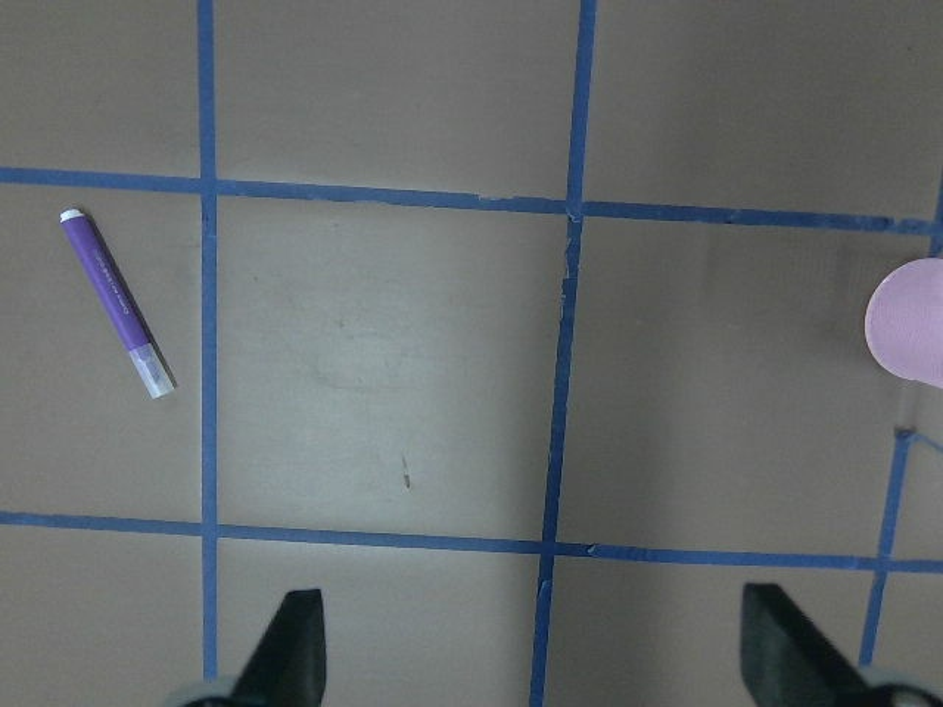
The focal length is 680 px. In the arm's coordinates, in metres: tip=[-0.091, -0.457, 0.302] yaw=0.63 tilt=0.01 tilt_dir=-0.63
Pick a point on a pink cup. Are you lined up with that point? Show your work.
Pink cup: at (905, 308)
Spot straight below the gripper: (495, 382)
Error right in the image ≈ 0.254 m
Error up in the image ≈ 0.048 m
Image right, in the arm's axes = (cos(yaw), sin(yaw)) = (cos(0.63), sin(0.63)) = (0.808, 0.589)
Image up, in the arm's axes = (-sin(yaw), cos(yaw)) = (-0.589, 0.808)
Move = error right · image right + error up · image up = 0.254 · (0.808, 0.589) + 0.048 · (-0.589, 0.808) = (0.177, 0.188) m
New position = tip + move = (-0.091, -0.457) + (0.177, 0.188) = (0.086, -0.269) m
Length of the move = √(0.177² + 0.188²) = 0.258 m
Lined up (within 0.02 m)? 0.258 ≥ 0.02, so no
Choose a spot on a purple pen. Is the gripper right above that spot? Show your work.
Purple pen: at (90, 249)
Spot straight below the gripper: (495, 382)
Error right in the image ≈ -0.263 m
Error up in the image ≈ 0.095 m
Image right, in the arm's axes = (cos(yaw), sin(yaw)) = (cos(0.63), sin(0.63)) = (0.808, 0.589)
Image up, in the arm's axes = (-sin(yaw), cos(yaw)) = (-0.589, 0.808)
Move = error right · image right + error up · image up = -0.263 · (0.808, 0.589) + 0.095 · (-0.589, 0.808) = (-0.268, -0.078) m
New position = tip + move = (-0.091, -0.457) + (-0.268, -0.078) = (-0.359, -0.535) m
Length of the move = √((-0.268)² + (-0.078)²) = 0.279 m
Lined up (within 0.02 m)? 0.279 ≥ 0.02, so no
